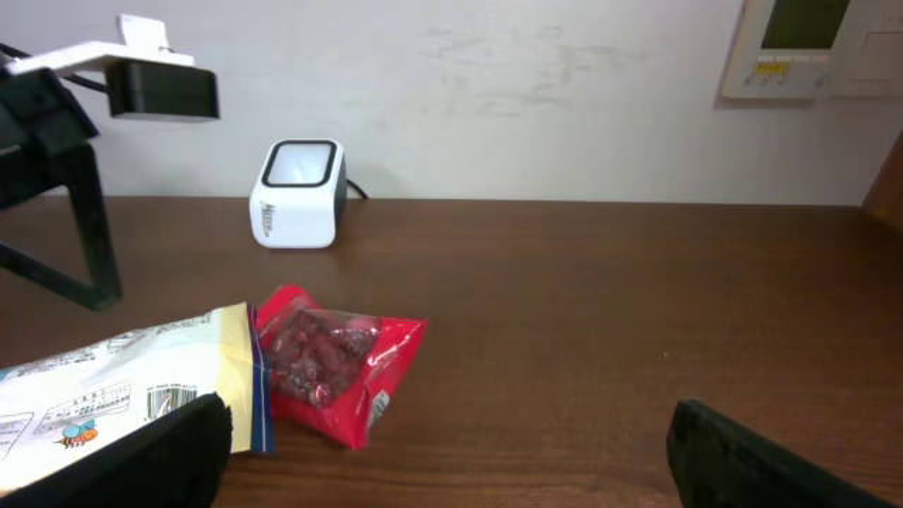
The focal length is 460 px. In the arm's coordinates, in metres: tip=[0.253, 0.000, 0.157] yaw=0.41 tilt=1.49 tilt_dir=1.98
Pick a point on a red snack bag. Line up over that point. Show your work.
Red snack bag: at (332, 359)
Spot straight below the gripper: below the picture
Error right in the picture ≈ -0.075 m
Error up in the picture ≈ 0.159 m
Picture right, in the arm's axes = (cos(yaw), sin(yaw)) = (cos(0.41), sin(0.41)) = (0.917, 0.399)
Picture up, in the arm's axes = (-sin(yaw), cos(yaw)) = (-0.399, 0.917)
Move = error right × picture right + error up × picture up = -0.075 × (0.917, 0.399) + 0.159 × (-0.399, 0.917) = (-0.132, 0.116) m
Goal = tip + move = (0.253, 0.000) + (-0.132, 0.116) = (0.121, 0.116) m
Length of the move = √((-0.132)² + 0.116²) = 0.176 m
Lined up before the move (within 0.02 m)? 0.176 ≥ 0.02, so no
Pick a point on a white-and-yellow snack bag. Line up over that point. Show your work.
White-and-yellow snack bag: at (129, 388)
Spot straight below the gripper: below the picture
Error right in the picture ≈ -0.169 m
Error up in the picture ≈ 0.108 m
Picture right, in the arm's axes = (cos(yaw), sin(yaw)) = (cos(0.41), sin(0.41)) = (0.917, 0.399)
Picture up, in the arm's axes = (-sin(yaw), cos(yaw)) = (-0.399, 0.917)
Move = error right × picture right + error up × picture up = -0.169 × (0.917, 0.399) + 0.108 × (-0.399, 0.917) = (-0.198, 0.032) m
Goal = tip + move = (0.253, 0.000) + (-0.198, 0.032) = (0.055, 0.032) m
Length of the move = √((-0.198)² + 0.032²) = 0.201 m
Lined up before the move (within 0.02 m)? 0.201 ≥ 0.02, so no
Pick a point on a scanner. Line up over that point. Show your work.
Scanner: at (299, 191)
Spot straight below the gripper: below the picture
Error right in the picture ≈ -0.158 m
Error up in the picture ≈ 0.386 m
Picture right, in the arm's axes = (cos(yaw), sin(yaw)) = (cos(0.41), sin(0.41)) = (0.917, 0.399)
Picture up, in the arm's axes = (-sin(yaw), cos(yaw)) = (-0.399, 0.917)
Move = error right × picture right + error up × picture up = -0.158 × (0.917, 0.399) + 0.386 × (-0.399, 0.917) = (-0.299, 0.291) m
Goal = tip + move = (0.253, 0.000) + (-0.299, 0.291) = (-0.046, 0.291) m
Length of the move = √((-0.299)² + 0.291²) = 0.417 m
Lined up before the move (within 0.02 m)? 0.417 ≥ 0.02, so no
